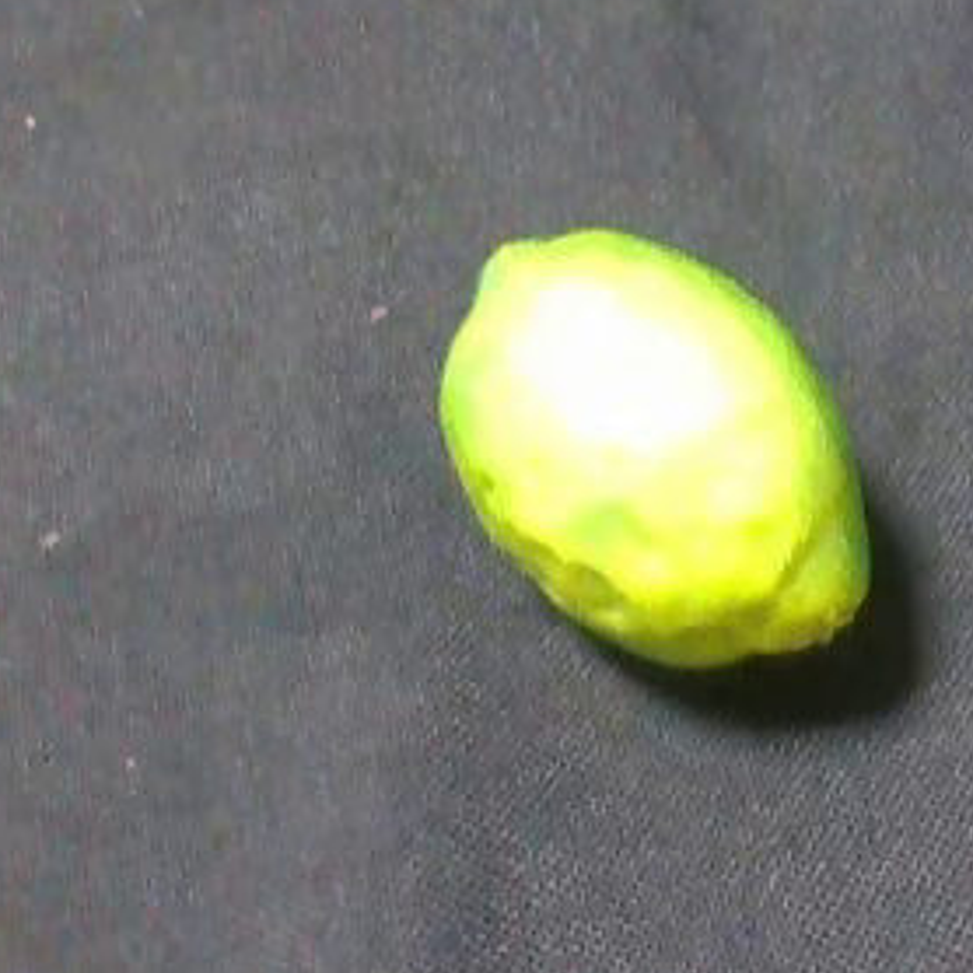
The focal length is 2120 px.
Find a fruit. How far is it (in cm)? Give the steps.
Pixel: (642, 432)
Edges: (607, 228), (691, 668)
Apparent size = sqrt((691 - 607)^2 + (668 - 228)^2) = 448 px
Real size ≈ 7.7 cm
Depth = focal length * real size / apparent size = 2120 * 7.7 / 448 = 36.4 cm
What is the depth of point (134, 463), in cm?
41.0
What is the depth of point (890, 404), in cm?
41.9
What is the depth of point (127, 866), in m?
0.368
